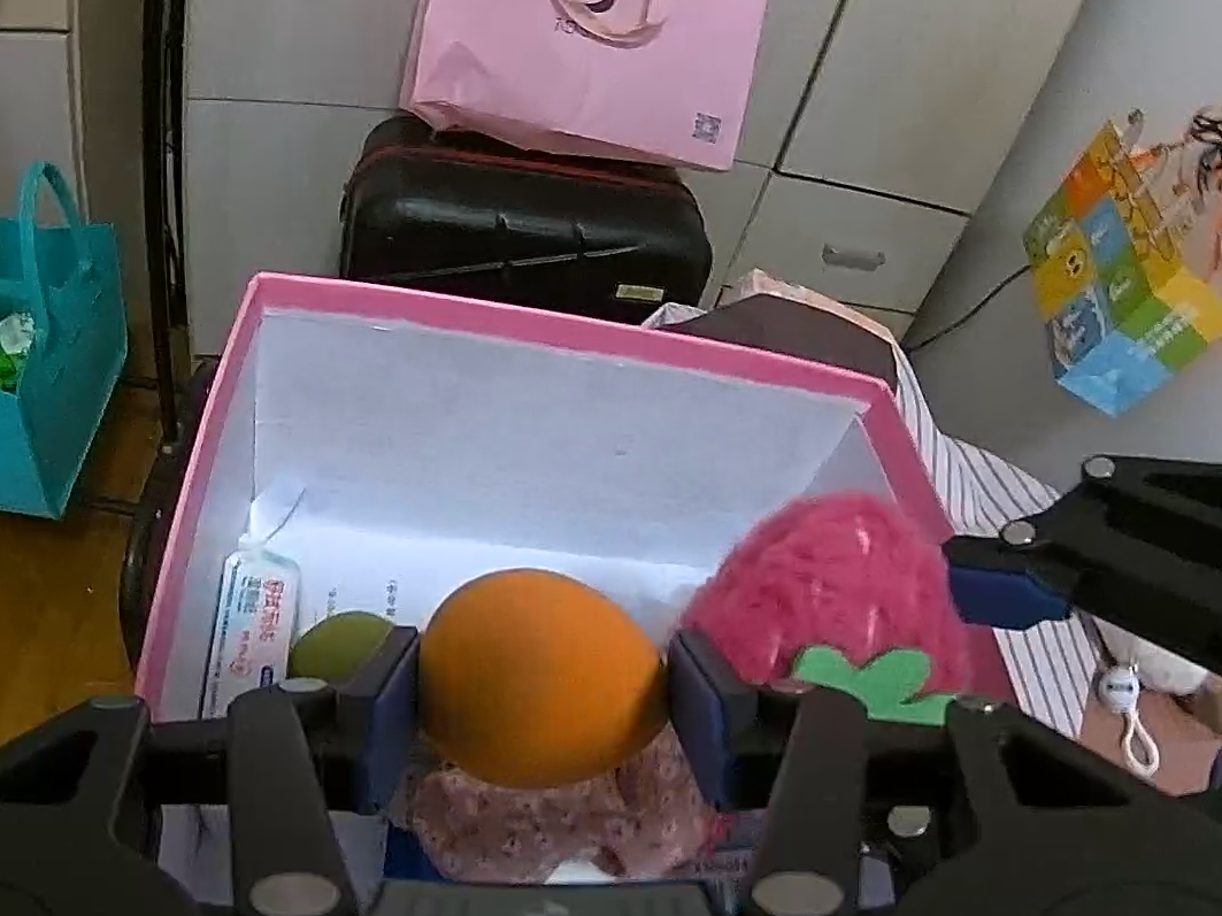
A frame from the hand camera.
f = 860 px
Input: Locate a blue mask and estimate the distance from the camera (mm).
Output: not in the image
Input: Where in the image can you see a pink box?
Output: (x=554, y=325)
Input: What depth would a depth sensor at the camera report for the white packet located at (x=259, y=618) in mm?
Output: 225 mm
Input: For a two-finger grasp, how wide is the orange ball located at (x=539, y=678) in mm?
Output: 38 mm
